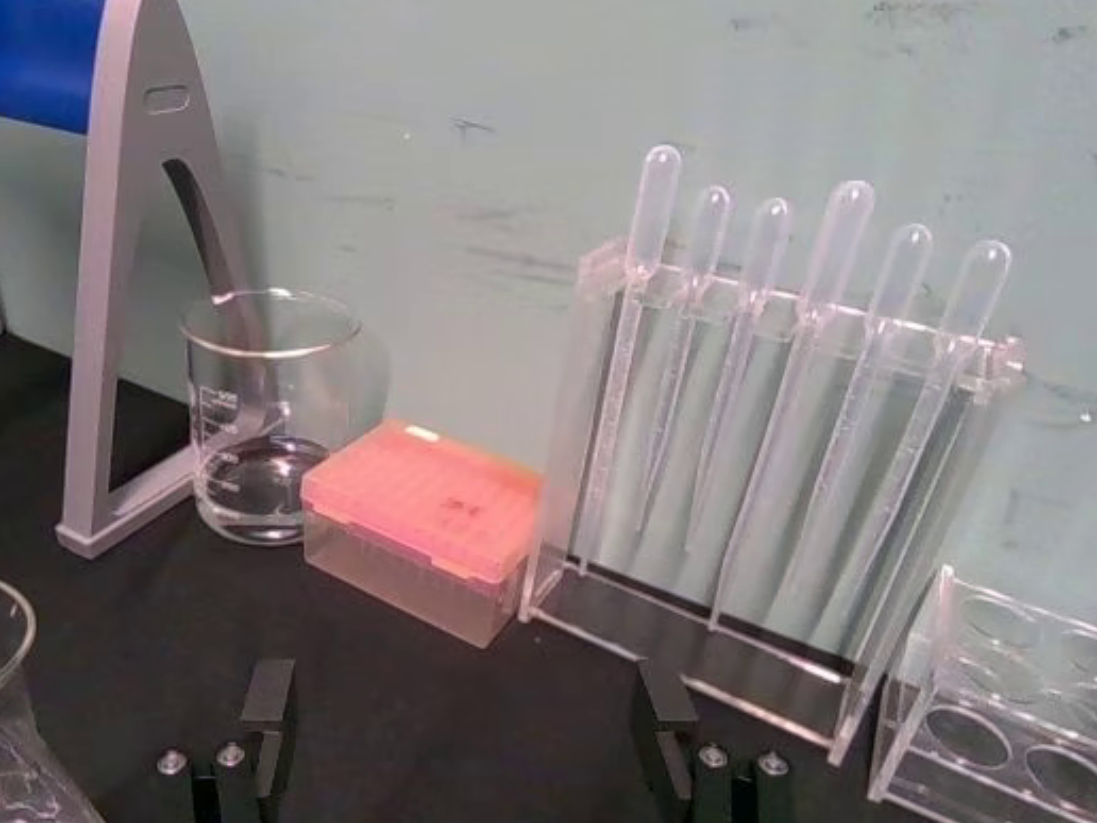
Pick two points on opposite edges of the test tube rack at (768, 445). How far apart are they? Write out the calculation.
Real size ≈ 16.3 cm
Opposite edges: (570, 346), (952, 518)
Size in the image = sqrt((952 - 570)^2 + (518 - 346)^2) = 419 px
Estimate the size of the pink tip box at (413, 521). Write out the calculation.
Real size ≈ 11.7 cm
Opposite edges: (304, 478), (523, 566)
Size in the image = sqrt((523 - 304)^2 + (566 - 478)^2) = 236 px
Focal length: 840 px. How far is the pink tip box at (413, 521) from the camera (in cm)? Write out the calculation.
Depth = focal length * real size / size in the image = 840 * 11.7 / 236 = 41.6 cm
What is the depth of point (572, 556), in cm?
45.6
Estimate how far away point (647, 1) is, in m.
0.34
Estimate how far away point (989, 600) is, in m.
0.36
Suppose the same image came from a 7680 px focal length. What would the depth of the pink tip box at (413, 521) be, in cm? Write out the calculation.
Depth = focal length * real size / size in the image = 7680 * 11.7 / 236 = 380.7 cm
